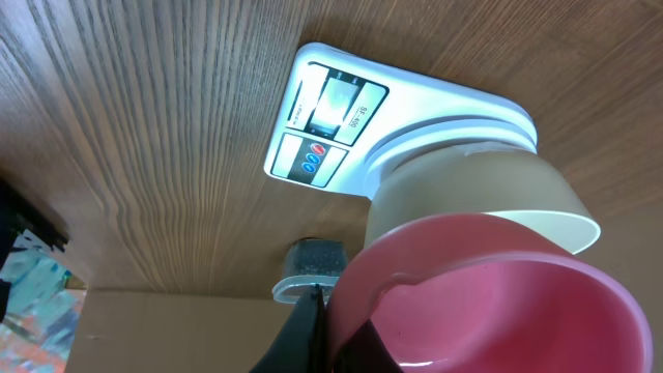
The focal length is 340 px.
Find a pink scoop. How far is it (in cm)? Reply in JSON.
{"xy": [478, 296], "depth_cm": 10.3}
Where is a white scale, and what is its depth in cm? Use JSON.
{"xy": [369, 113], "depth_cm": 23.6}
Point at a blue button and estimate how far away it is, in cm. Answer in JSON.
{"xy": [312, 156], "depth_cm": 28.7}
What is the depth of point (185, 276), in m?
0.71
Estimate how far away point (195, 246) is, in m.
0.55
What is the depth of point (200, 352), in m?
0.83
